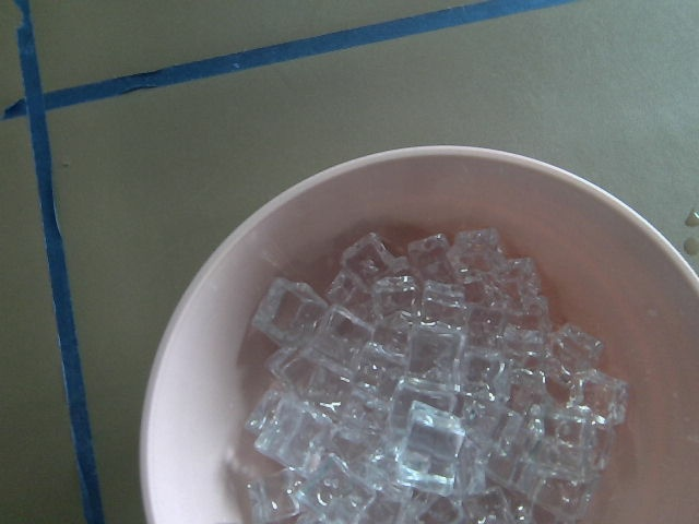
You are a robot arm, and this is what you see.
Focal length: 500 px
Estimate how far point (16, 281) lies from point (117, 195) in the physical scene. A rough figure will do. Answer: 7 cm
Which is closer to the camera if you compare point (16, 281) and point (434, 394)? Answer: Point (434, 394)
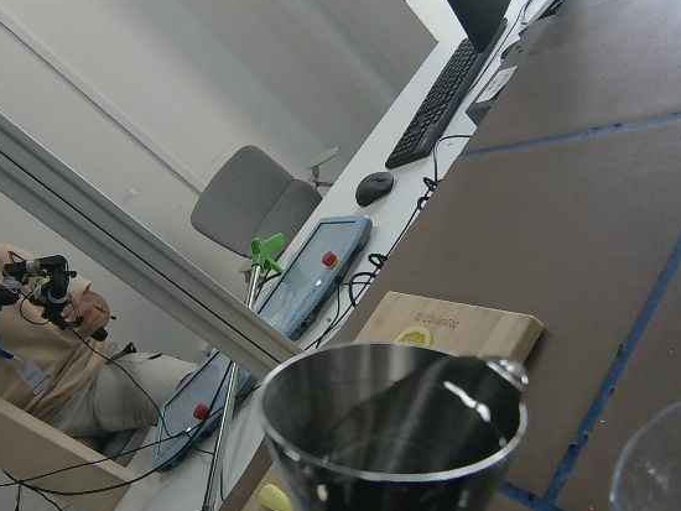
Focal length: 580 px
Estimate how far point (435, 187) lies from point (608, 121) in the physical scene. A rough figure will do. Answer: 32 cm
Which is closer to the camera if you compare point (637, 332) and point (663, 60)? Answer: Point (637, 332)
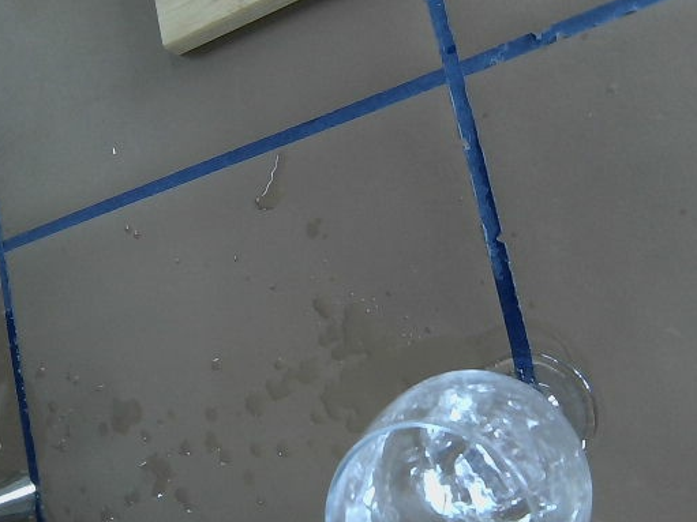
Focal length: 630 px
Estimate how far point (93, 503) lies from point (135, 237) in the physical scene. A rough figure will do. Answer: 21 cm
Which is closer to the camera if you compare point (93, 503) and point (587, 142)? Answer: Point (587, 142)
